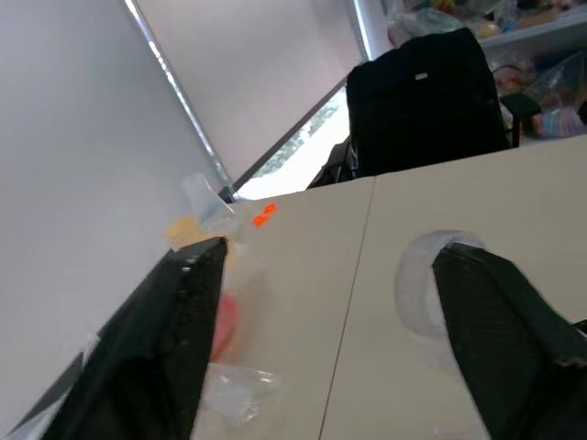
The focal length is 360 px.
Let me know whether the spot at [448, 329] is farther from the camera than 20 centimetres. no
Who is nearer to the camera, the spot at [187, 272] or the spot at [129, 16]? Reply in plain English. In this photo, of the spot at [187, 272] and the spot at [129, 16], the one closer to the camera is the spot at [187, 272].
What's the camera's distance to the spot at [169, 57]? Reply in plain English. The spot at [169, 57] has a depth from the camera of 92.3 centimetres.
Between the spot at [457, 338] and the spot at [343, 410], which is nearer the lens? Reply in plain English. For the spot at [343, 410] versus the spot at [457, 338], closer to the camera is the spot at [457, 338].
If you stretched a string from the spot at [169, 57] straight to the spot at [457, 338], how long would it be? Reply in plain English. The actual distance between the spot at [169, 57] and the spot at [457, 338] is close to 101.5 centimetres.
